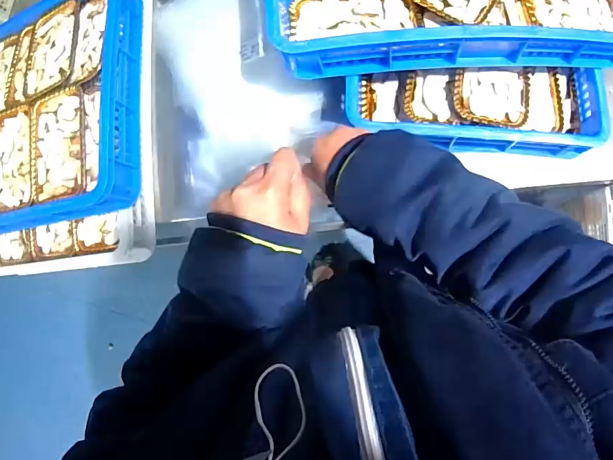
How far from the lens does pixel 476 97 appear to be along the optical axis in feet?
1.92

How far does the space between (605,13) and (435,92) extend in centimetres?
34.5

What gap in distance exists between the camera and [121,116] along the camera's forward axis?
23.39 inches

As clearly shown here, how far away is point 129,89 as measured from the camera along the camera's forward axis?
609 millimetres

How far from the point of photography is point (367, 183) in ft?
1.17

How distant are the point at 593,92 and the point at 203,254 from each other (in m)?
0.63

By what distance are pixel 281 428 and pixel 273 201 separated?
7.83 inches

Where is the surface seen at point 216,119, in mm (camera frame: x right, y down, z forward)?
(-150, -185, 683)

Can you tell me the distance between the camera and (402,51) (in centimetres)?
54.2

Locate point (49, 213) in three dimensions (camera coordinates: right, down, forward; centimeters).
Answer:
(-39.7, -2.6, 57.1)

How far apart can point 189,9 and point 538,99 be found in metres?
0.66

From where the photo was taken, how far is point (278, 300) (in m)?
0.36

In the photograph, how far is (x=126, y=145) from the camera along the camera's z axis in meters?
0.60

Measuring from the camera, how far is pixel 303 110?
0.68 meters

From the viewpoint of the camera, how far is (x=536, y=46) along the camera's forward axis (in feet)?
1.66

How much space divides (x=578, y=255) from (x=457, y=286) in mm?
106

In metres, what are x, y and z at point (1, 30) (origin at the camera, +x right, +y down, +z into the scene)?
(-0.619, -0.409, 0.628)
